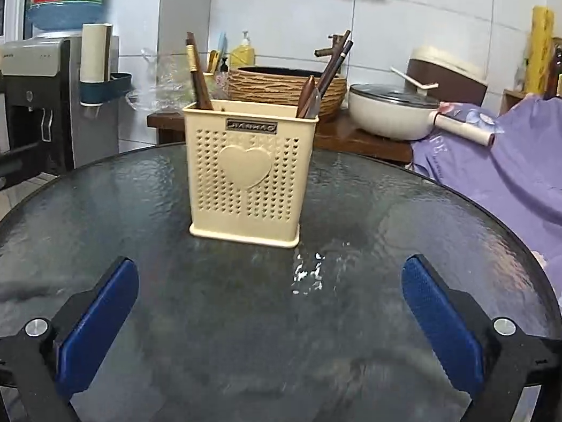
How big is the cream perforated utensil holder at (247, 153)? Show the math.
Physical size ≈ 17.0 cm
Edges: (235, 240), (251, 102)
Size in the image = √((251 − 235)² + (240 − 102)²) = 139 px
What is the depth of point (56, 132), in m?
0.83
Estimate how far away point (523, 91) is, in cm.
100.7
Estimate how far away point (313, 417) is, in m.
0.18
